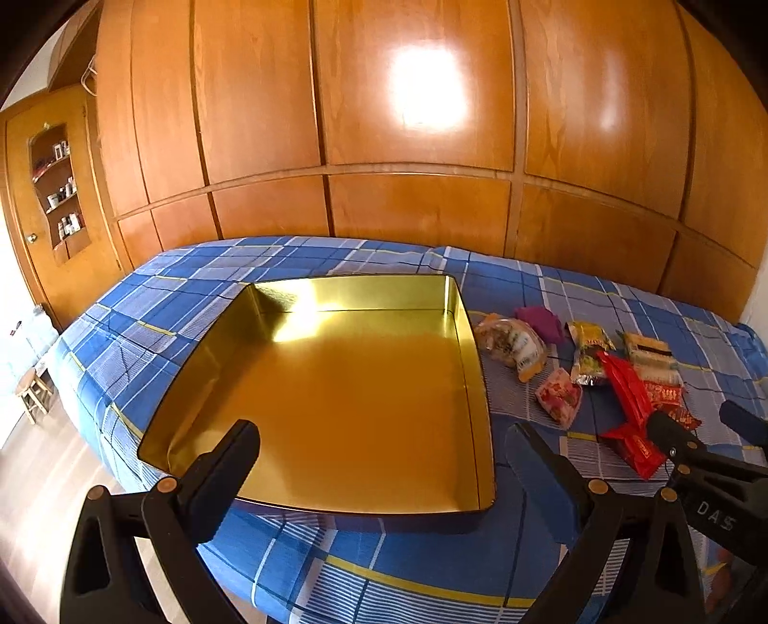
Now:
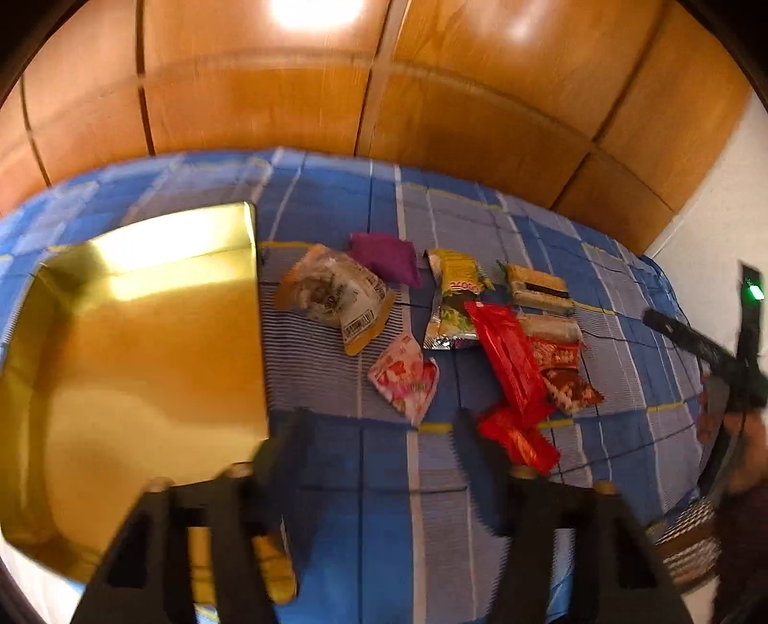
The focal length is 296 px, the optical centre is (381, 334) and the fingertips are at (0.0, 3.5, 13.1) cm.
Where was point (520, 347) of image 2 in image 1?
[636, 384]
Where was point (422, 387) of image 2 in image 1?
[571, 402]
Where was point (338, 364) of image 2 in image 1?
[513, 388]
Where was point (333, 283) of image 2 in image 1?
[510, 334]
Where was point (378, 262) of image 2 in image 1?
[536, 325]
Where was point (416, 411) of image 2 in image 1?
[567, 419]
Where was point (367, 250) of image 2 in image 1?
[529, 317]
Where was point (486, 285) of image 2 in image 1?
[610, 346]
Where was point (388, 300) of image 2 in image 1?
[544, 351]
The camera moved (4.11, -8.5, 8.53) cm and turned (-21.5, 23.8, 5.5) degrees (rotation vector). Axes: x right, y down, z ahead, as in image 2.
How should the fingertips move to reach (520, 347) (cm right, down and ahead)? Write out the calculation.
Same point in image 1: (636, 384)
Lens distortion: too large to triangulate
Estimated depth ≈ 23.2 cm
Right of the camera ≈ 11.8 cm
Down from the camera ≈ 1.1 cm
Offset = (right, down, depth) - fingertips = (11.8, 1.1, 23.2) - (0.0, 3.5, 13.1) = (11.8, -2.4, 10.1) cm
If I closed now, would that point be between the fingertips? no
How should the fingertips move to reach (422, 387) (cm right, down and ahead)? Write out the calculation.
Same point in image 1: (571, 402)
Lens distortion: too large to triangulate
Estimated depth ≈ 19.9 cm
Right of the camera = (x - centre x) · depth / focal length = (422 - 381) · 19.9 / 296 = 2.8 cm
Down from the camera = (y - centre y) · depth / focal length = (387 - 334) · 19.9 / 296 = 3.6 cm
Offset = (right, down, depth) - fingertips = (2.8, 3.6, 19.9) - (0.0, 3.5, 13.1) = (2.8, 0.1, 6.8) cm
If I closed now, would that point be between the fingertips? no
